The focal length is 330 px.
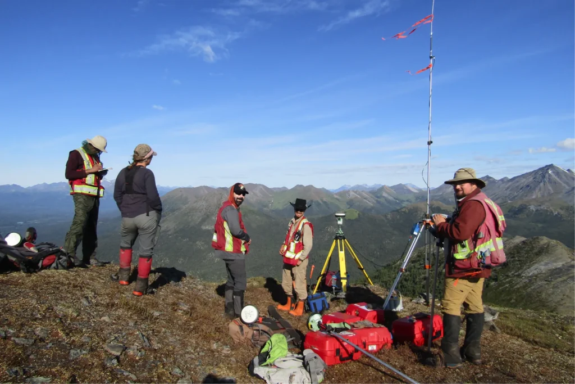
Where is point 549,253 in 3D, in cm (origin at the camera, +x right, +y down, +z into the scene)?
(3197, 747, 4038)

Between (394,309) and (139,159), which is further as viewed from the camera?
(394,309)

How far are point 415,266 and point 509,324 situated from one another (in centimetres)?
3538

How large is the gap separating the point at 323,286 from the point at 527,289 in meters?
32.9

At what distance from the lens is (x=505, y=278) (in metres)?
41.1

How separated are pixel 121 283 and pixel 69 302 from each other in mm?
1816

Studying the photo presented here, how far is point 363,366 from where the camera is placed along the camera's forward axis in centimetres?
625

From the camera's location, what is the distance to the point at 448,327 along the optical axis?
602cm

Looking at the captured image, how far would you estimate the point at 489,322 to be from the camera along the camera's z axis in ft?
28.8

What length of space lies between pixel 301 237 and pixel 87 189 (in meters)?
5.87

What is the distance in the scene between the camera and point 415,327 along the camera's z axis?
731cm

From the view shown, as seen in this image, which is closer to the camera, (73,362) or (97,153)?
(73,362)

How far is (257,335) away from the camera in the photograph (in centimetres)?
701

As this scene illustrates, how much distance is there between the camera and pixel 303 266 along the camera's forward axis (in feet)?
30.6

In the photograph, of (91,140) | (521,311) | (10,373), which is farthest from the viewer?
(521,311)

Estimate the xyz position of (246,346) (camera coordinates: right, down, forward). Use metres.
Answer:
(-0.85, 3.16, 6.80)

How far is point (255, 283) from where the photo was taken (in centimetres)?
1314

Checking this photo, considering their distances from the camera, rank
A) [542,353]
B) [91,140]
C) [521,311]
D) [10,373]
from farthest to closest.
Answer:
1. [521,311]
2. [91,140]
3. [542,353]
4. [10,373]

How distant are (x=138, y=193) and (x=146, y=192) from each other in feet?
0.59

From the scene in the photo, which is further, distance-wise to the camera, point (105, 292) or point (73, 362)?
point (105, 292)

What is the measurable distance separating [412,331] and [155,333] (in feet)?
17.7

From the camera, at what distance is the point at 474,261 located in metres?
5.83

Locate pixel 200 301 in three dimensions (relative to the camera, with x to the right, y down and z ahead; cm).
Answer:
(-241, 301, 915)
